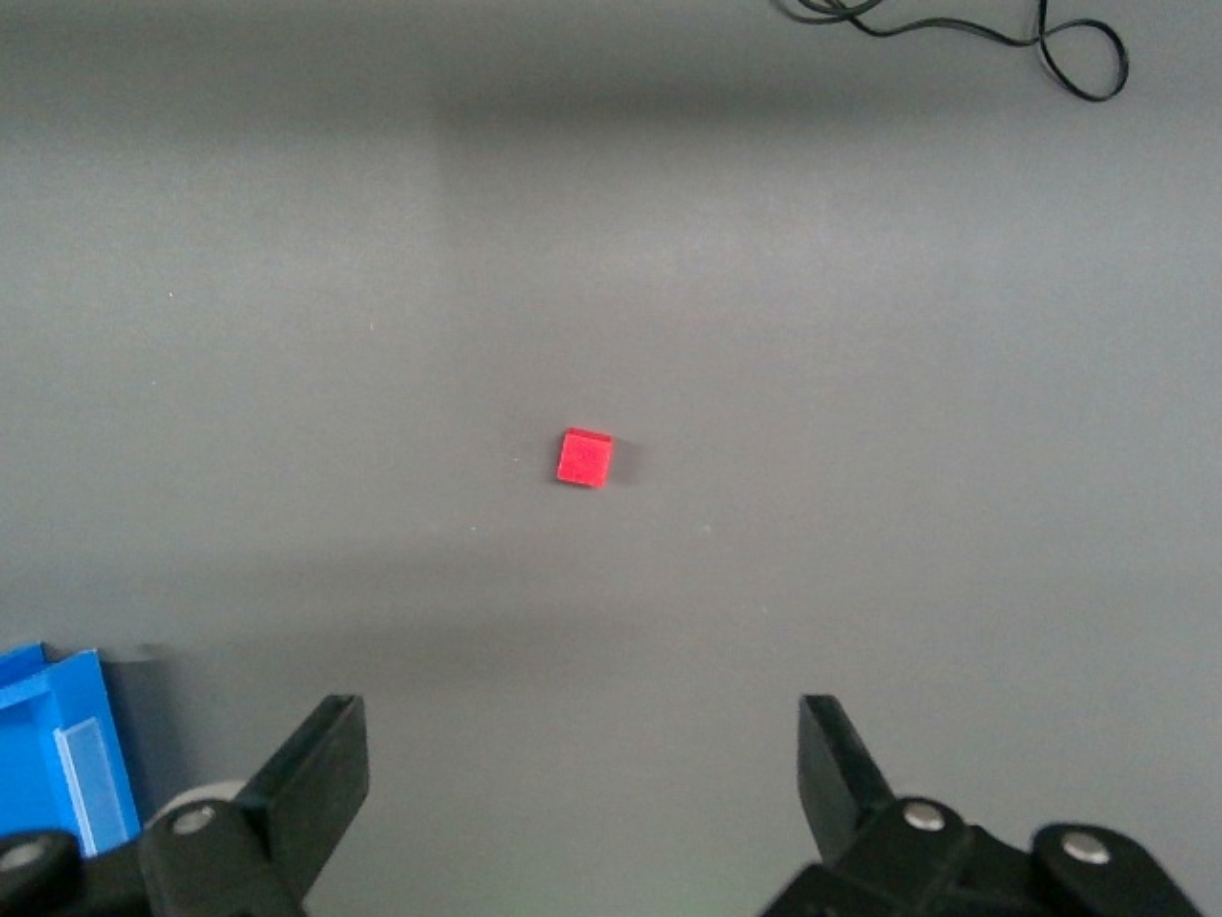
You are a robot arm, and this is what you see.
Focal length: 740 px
| the red cube at column 587, row 449 width (centimetres) | 4 |
